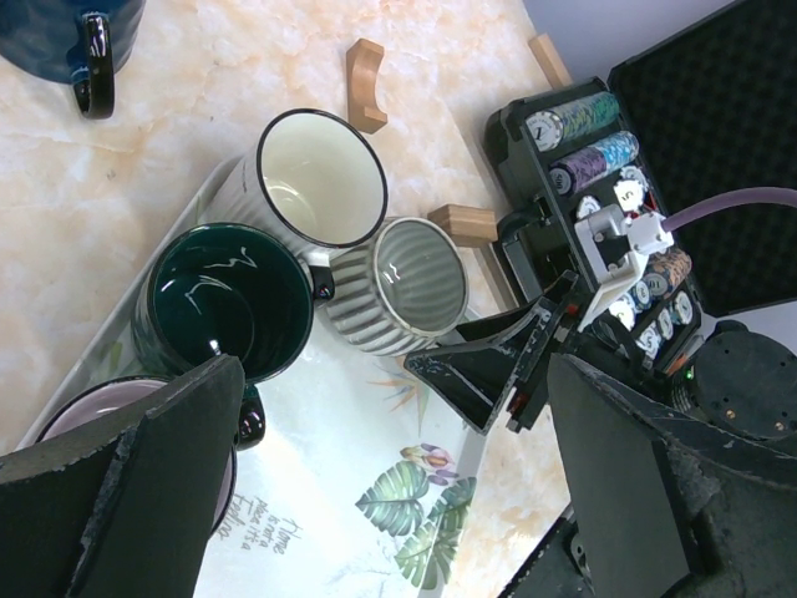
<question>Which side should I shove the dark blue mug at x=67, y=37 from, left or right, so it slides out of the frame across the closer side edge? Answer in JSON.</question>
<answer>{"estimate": "right"}</answer>
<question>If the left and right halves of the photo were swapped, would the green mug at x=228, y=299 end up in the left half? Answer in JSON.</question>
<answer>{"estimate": "no"}</answer>
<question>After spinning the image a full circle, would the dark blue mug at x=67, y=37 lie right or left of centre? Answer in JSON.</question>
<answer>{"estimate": "left"}</answer>
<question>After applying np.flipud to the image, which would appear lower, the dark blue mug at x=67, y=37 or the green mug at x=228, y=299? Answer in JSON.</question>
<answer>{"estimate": "the dark blue mug"}</answer>
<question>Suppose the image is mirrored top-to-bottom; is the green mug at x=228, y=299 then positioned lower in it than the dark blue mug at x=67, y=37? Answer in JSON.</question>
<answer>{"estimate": "no"}</answer>
